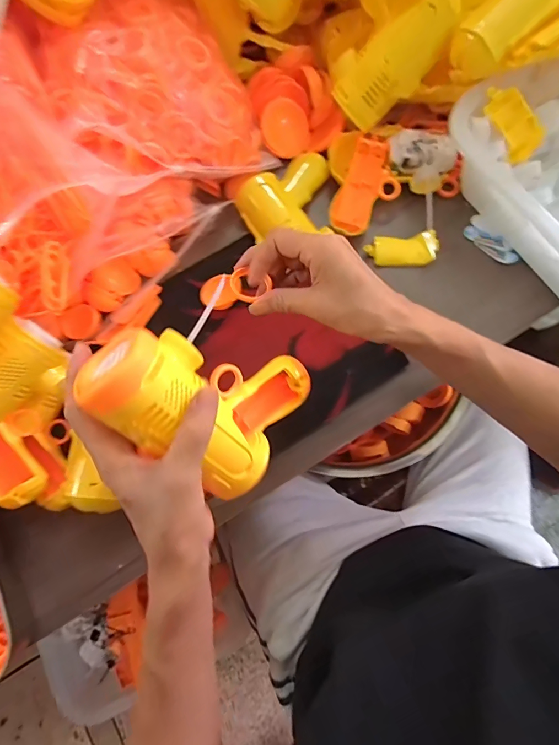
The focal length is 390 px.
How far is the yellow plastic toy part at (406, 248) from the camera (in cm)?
43.7
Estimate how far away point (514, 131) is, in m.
0.376
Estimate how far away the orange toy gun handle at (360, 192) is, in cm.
43.7
